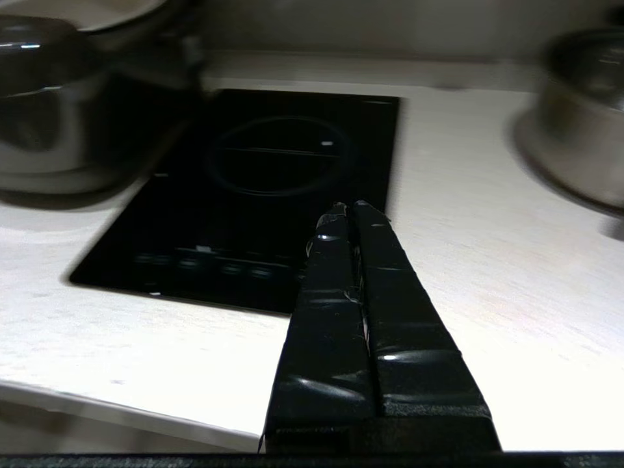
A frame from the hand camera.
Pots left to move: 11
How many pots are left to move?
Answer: 11 pots
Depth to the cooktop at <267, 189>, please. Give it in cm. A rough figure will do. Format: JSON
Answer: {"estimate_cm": 48}
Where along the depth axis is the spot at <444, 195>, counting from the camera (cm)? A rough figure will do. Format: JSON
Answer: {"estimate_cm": 46}
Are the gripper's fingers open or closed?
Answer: Closed, or nearly so
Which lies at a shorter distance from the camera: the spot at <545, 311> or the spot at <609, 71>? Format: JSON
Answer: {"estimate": "spot at <545, 311>"}
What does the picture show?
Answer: A black-taped gripper points over a pale countertop with a flat black cooktop and metal pots on either side.
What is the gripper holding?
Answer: The gripper isn't holding anything.
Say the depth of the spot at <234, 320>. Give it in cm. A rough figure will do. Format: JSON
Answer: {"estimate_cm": 36}
